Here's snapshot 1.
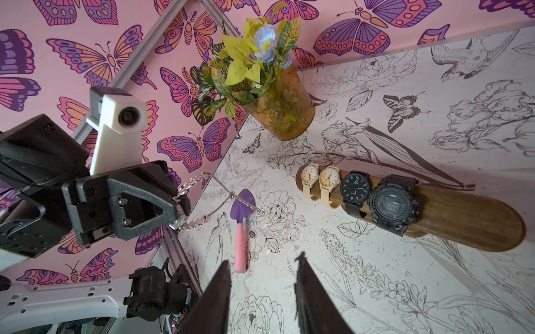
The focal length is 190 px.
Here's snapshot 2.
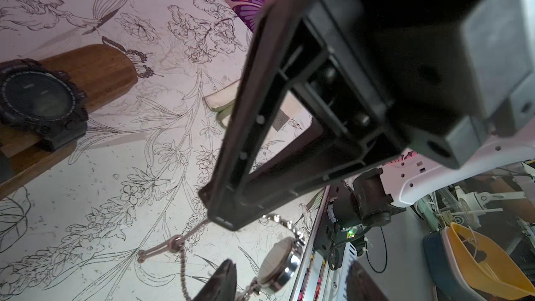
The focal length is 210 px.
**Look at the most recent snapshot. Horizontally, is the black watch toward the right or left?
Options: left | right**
left

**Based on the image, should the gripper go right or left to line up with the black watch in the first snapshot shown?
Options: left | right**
right

